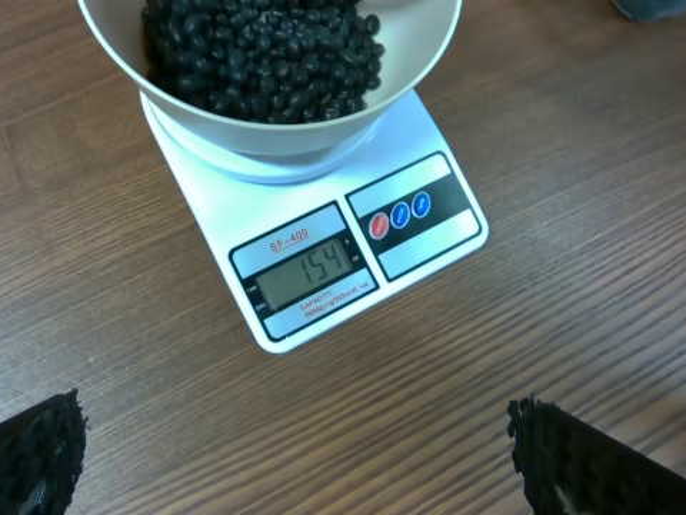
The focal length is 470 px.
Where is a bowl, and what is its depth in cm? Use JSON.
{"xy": [418, 20], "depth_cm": 23.3}
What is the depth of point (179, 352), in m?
0.255
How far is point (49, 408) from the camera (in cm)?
8.3
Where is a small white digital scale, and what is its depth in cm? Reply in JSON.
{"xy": [323, 242], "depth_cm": 25.7}
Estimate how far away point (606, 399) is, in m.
0.277
